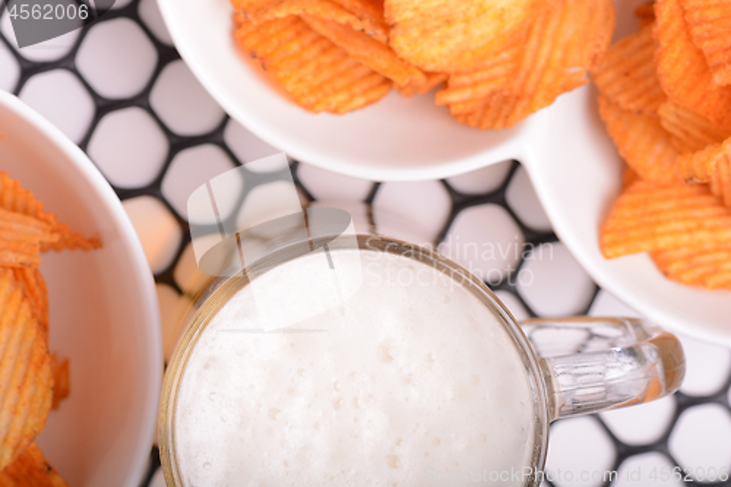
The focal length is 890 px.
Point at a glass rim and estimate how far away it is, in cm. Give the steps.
Position in the image: (369, 244)
Edge pixels: (179, 341), (524, 335)
Apparent size = √((524 − 179)² + (341 − 335)²) = 345 px
True size ≈ 8.0 cm
Distance = focal length × true size / apparent size = 890 × 8.0 / 345 = 20.6 cm
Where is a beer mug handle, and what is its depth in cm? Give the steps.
Position in the image: (604, 363)
Edge pixels: (538, 359), (684, 367)
Apparent size = √((684 − 538)² + (367 − 359)²) = 146 px
True size ≈ 3.6 cm
Distance = focal length × true size / apparent size = 890 × 3.6 / 146 = 21.9 cm
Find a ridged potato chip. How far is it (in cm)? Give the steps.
Position in the image: (312, 66)
Edge pixels: (239, 28), (377, 100)
Apparent size = √((377 − 239)² + (100 − 28)²) = 156 px
True size ≈ 4.0 cm
Distance = focal length × true size / apparent size = 890 × 4.0 / 156 = 22.8 cm
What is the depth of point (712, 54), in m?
0.219
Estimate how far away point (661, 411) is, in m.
0.265
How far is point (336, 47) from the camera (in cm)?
22.9
